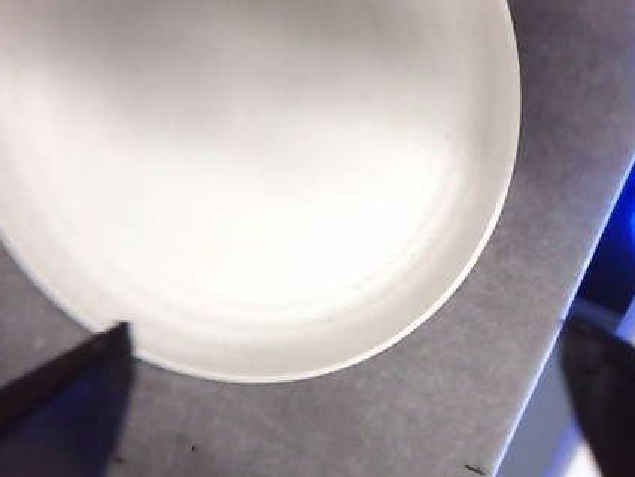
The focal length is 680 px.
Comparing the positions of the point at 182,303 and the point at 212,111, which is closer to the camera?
the point at 212,111

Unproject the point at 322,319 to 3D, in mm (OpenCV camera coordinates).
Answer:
(2, 31, 257)

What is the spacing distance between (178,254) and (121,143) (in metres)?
0.047

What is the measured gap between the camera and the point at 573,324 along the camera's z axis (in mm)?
128

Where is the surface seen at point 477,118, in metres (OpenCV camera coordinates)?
(0.052, -0.039, 0.216)

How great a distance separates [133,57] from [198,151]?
4.0 cm

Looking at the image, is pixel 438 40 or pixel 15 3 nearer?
pixel 438 40

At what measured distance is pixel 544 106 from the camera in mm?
221

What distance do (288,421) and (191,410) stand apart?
44 mm

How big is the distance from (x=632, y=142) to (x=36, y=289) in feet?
0.809

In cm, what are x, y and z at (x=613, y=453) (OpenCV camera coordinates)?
(4.9, 3.6, 11.3)

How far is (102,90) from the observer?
0.251 m

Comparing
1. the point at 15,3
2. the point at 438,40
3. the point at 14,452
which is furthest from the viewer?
the point at 15,3

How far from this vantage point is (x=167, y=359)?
0.265m

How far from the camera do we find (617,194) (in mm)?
225

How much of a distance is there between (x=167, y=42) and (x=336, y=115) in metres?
0.066

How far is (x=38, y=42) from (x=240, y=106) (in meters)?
0.078

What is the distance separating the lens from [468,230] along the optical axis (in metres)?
0.227

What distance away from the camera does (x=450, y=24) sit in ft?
0.688

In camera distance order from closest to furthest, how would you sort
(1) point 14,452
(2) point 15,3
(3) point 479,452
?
(1) point 14,452 < (2) point 15,3 < (3) point 479,452

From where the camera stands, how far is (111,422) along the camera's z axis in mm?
120

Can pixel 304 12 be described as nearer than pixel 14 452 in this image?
No

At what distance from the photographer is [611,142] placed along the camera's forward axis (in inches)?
8.62
